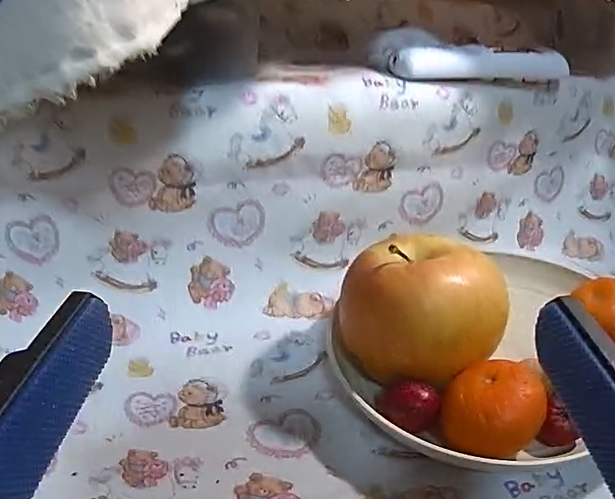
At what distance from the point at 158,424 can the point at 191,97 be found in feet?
0.607

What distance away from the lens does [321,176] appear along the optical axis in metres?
0.324

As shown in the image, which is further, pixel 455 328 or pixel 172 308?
pixel 172 308

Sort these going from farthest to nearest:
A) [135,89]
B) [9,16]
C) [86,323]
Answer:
[135,89] → [9,16] → [86,323]

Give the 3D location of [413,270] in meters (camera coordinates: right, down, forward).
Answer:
(0.049, 0.011, 0.232)

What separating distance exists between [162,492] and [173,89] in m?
0.222

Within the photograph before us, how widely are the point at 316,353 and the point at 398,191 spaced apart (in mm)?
127

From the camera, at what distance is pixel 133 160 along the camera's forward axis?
0.916ft

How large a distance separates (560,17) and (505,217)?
0.648 feet

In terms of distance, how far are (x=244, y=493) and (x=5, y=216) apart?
209 millimetres

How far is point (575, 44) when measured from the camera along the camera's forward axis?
0.392m

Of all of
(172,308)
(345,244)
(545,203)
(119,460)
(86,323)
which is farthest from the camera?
(545,203)

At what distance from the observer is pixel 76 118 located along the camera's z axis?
26.3 centimetres

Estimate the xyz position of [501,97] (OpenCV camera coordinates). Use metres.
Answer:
(0.142, -0.107, 0.337)

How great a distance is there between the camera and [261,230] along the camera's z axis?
0.329 m

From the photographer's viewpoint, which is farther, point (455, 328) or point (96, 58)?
point (455, 328)

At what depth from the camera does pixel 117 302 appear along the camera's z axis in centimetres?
31.4

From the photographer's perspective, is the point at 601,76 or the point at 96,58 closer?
the point at 96,58

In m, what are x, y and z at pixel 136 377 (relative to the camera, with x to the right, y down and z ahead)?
(-0.097, 0.077, 0.276)

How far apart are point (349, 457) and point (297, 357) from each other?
0.265 ft

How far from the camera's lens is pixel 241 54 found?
1.001 ft

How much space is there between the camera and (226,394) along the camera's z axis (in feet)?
0.881

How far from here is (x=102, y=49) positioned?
17.1 centimetres
